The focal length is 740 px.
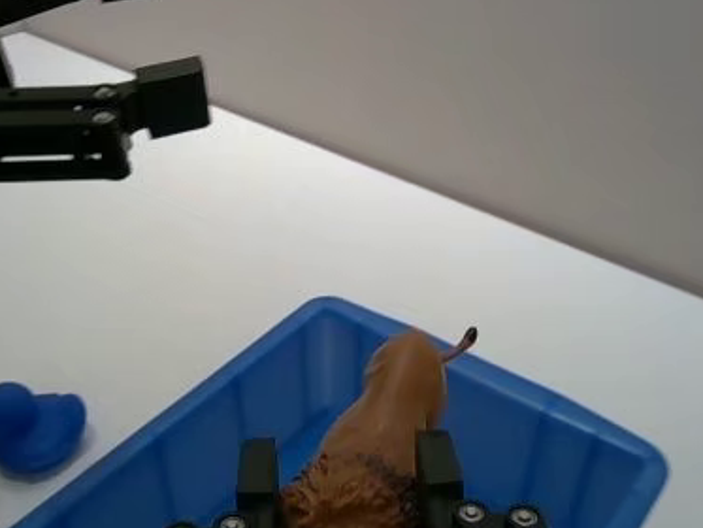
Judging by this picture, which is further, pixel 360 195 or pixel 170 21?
pixel 170 21

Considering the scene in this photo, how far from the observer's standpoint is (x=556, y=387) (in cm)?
43.0

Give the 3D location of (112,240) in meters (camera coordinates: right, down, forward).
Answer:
(-0.178, -0.017, 0.546)

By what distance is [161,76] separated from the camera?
0.196 metres

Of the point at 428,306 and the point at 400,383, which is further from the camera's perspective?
the point at 428,306

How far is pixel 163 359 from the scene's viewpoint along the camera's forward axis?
1.465 ft

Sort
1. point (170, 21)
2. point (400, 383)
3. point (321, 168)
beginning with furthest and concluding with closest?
point (170, 21) > point (321, 168) > point (400, 383)

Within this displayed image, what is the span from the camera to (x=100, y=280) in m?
0.508

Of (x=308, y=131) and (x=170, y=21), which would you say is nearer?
(x=308, y=131)

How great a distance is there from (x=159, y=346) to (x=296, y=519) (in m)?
0.318

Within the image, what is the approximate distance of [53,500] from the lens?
0.271m

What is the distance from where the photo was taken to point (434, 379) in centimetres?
19.4

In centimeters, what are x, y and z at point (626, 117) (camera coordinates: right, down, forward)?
(18.0, -9.6, 49.3)

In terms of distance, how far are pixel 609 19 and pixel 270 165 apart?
291 mm

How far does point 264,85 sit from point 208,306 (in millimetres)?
279

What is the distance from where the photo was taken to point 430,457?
0.161 m

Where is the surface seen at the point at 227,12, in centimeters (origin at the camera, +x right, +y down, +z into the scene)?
(-11.4, -23.0, 67.7)

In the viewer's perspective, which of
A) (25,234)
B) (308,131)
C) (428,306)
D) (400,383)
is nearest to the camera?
(400,383)

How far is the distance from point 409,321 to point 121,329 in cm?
18.4

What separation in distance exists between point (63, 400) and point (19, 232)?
0.222 meters

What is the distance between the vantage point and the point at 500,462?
0.344 m

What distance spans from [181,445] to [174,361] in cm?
13.9

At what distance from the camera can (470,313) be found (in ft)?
1.586
